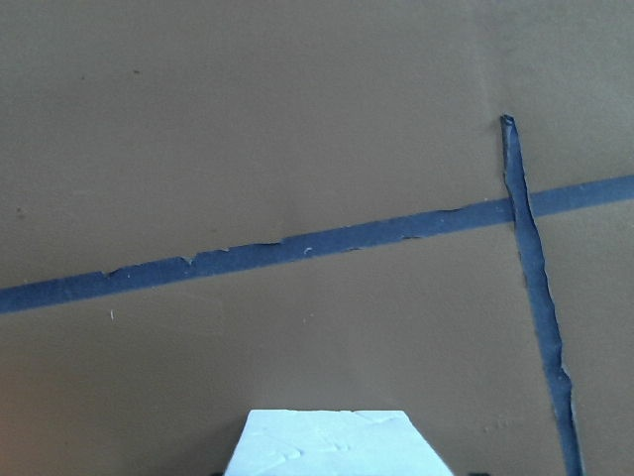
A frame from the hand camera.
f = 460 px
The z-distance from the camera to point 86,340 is 17.6cm.
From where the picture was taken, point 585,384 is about 18.2cm away.
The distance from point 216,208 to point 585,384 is 16.1cm.
